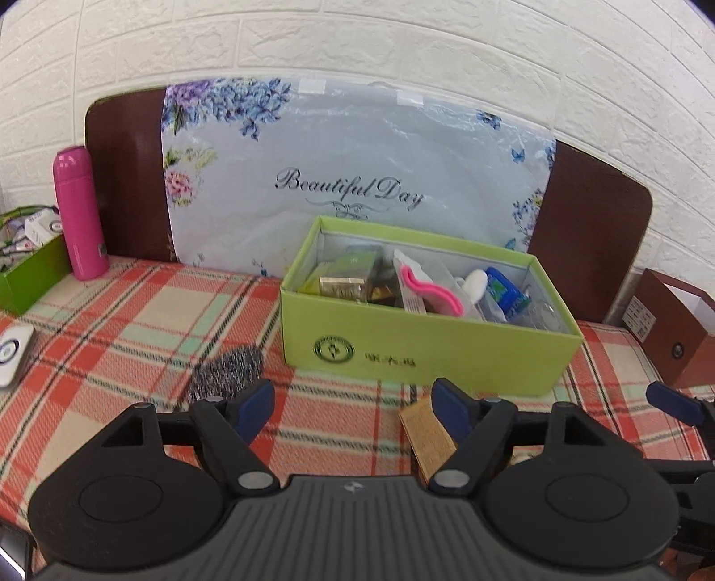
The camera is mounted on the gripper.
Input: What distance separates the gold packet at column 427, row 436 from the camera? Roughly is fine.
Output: 9 inches
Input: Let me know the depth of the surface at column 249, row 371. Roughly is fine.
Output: 10 inches
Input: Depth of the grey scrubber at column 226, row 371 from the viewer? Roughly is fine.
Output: 10 inches
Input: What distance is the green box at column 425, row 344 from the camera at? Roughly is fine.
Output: 11 inches
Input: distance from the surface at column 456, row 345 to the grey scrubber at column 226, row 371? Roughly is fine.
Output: 7 inches
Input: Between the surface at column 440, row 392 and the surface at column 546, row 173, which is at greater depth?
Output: the surface at column 546, row 173
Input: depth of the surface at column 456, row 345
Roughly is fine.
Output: 11 inches
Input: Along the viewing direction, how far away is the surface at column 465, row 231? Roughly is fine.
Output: 15 inches
